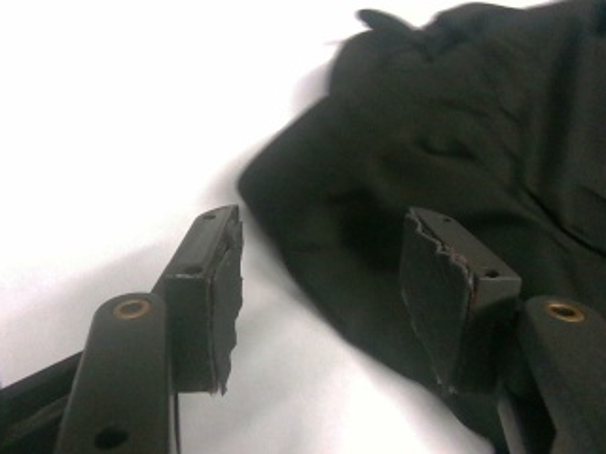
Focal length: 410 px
[request] Guess how far the spot at pixel 576,324 is from the lens. Give it in m.
[reply] 0.068 m
[request] Please estimate how far the black cloth at pixel 497,142 lies from the spot at pixel 177,27. Give it in m.
[reply] 0.157 m
[request] From where this photo was taken, how far away is the black cloth at pixel 497,142? Give it in m.
[reply] 0.195 m
[request] Report the depth value at the spot at pixel 389,42. Give it in m.
[reply] 0.207 m
[request] Give the depth of the spot at pixel 177,27 relative to the camera. Give it in m.
[reply] 0.185 m
[request] Relative to the camera, is the spot at pixel 389,201 nearer than the spot at pixel 489,331? True or false?
[reply] false
